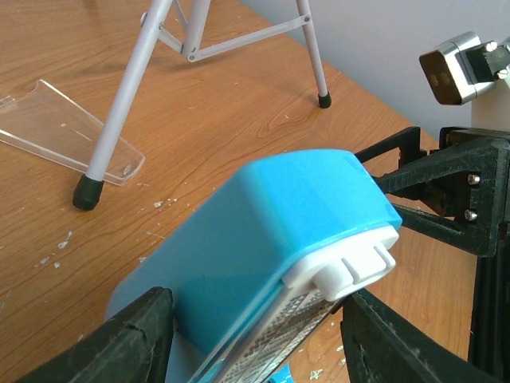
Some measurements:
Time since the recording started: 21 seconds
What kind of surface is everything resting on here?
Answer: A brown wooden surface
Please give the horizontal and the vertical move that line up the jaws with the spot at (361, 267). Give it in mm.
Answer: Go 22 millimetres to the right and 29 millimetres up.
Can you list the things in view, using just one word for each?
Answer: Dispenser, legs, tray, gripper, crumbs
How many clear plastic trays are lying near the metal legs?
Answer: There is one clear plastic tray.
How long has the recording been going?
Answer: 21 seconds
